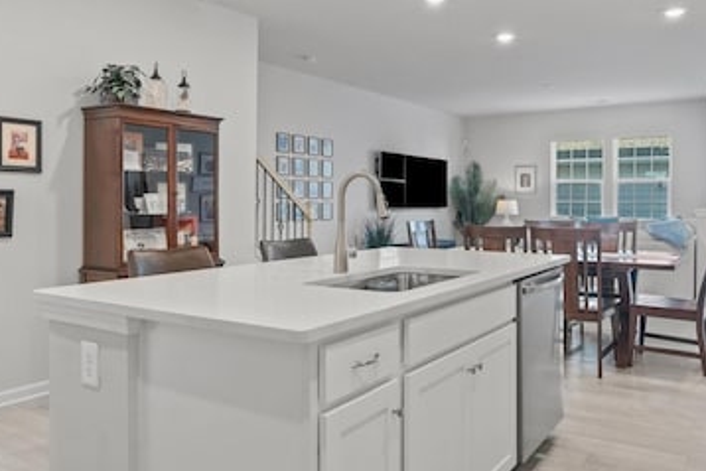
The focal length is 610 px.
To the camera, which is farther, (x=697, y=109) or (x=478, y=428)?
(x=697, y=109)

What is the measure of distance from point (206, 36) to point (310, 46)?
57.9 inches

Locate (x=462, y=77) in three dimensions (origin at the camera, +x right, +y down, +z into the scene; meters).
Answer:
(1.35, -1.93, 7.20)

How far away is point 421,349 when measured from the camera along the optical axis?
1.81 metres

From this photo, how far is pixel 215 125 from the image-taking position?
4327 mm

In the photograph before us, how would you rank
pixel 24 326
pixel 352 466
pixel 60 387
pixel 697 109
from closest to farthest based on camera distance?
pixel 352 466, pixel 60 387, pixel 24 326, pixel 697 109

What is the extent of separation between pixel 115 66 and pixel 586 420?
3499mm

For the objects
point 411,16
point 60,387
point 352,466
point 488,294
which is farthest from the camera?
point 411,16

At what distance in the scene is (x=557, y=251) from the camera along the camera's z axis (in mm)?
4067

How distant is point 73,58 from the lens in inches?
150

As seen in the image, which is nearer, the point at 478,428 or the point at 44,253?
the point at 478,428

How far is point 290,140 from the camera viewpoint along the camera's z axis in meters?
6.93

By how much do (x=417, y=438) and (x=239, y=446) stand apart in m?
0.55

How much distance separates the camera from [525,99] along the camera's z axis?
863cm

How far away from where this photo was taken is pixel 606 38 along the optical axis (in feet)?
17.5

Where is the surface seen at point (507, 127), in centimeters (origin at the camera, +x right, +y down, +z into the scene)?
(269, -188, 1021)

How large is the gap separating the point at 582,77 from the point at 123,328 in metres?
6.67

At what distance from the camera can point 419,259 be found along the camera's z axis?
284cm

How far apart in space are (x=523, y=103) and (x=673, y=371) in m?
5.79

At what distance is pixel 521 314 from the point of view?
251 cm

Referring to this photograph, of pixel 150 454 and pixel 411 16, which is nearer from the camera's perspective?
pixel 150 454

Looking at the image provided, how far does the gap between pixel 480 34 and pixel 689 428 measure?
3.68m

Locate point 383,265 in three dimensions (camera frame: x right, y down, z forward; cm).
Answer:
(14, 12, 263)
